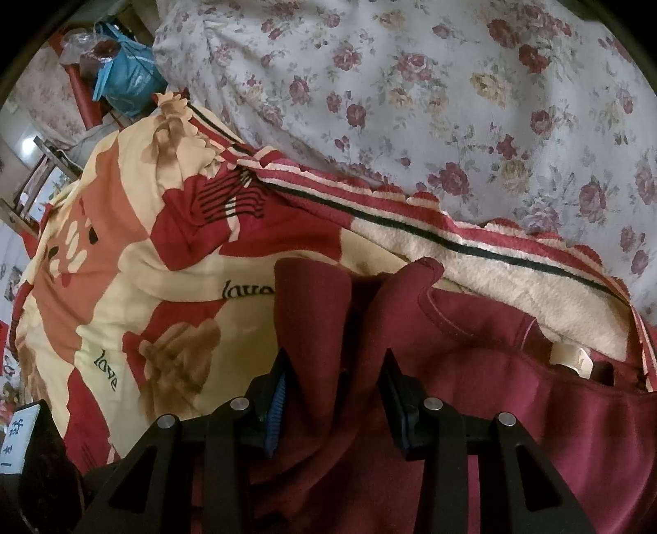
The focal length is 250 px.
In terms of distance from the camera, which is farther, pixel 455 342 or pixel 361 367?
pixel 455 342

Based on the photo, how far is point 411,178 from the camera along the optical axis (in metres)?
0.18

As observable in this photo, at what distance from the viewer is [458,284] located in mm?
168

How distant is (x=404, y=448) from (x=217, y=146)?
346 mm

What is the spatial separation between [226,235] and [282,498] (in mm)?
230

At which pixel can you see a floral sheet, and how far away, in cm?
[452,90], 11.8 cm

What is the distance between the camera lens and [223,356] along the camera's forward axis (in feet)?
0.55

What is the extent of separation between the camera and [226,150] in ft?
0.81

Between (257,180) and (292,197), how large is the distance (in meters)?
0.06

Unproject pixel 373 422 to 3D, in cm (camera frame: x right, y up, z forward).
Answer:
(2.0, -6.2, 10.8)

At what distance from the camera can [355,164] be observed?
7.74 inches

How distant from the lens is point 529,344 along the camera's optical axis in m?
0.12

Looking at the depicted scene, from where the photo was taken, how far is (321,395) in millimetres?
100

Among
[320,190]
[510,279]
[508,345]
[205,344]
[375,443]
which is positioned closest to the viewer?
[375,443]

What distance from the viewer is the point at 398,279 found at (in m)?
0.14

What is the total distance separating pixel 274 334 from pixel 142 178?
0.26m

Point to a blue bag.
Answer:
(123,82)

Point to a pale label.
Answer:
[571, 360]

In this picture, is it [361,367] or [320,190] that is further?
[320,190]

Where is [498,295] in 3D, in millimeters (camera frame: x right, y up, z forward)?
(119, -3, 152)
